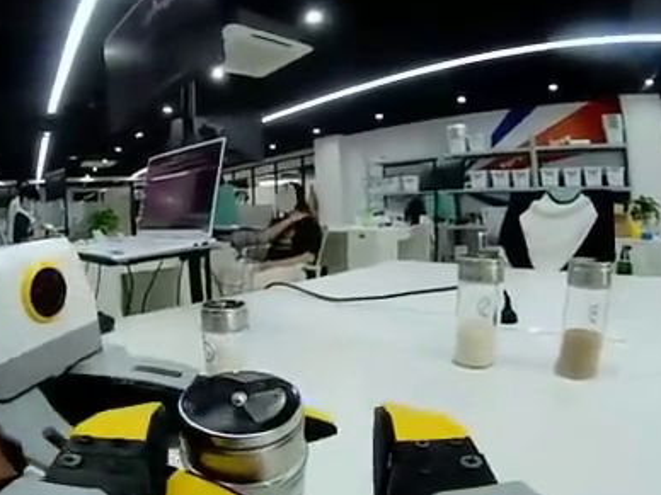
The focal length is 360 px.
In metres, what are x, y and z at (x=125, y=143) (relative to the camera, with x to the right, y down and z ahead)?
(-3.016, -1.589, 4.585)

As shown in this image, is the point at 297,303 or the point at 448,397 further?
the point at 297,303

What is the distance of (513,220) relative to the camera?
1.21 metres

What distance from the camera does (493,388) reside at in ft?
1.05

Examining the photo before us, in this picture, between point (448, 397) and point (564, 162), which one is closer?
point (448, 397)

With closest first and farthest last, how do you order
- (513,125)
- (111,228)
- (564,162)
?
(111,228)
(564,162)
(513,125)

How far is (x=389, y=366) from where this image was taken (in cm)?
39.7

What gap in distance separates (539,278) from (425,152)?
16.585 feet

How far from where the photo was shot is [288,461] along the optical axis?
0.343 feet

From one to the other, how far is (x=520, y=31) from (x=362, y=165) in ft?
11.40

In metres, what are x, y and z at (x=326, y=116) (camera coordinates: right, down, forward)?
(-0.023, -2.180, 5.729)

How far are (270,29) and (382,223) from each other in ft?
8.38

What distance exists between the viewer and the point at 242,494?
0.309 feet

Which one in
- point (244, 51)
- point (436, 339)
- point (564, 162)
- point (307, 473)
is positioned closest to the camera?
point (307, 473)

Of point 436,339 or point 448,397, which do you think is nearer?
point 448,397

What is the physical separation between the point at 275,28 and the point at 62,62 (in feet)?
6.80

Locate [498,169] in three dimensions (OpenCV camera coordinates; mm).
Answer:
(2518, -1132, 4836)

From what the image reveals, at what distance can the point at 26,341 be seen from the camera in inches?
4.15

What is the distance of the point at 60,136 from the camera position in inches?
171.65

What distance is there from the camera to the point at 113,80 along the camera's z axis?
0.89m

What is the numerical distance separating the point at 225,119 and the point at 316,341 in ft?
6.19

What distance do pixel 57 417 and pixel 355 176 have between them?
6.03 meters

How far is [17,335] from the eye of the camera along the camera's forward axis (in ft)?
0.33
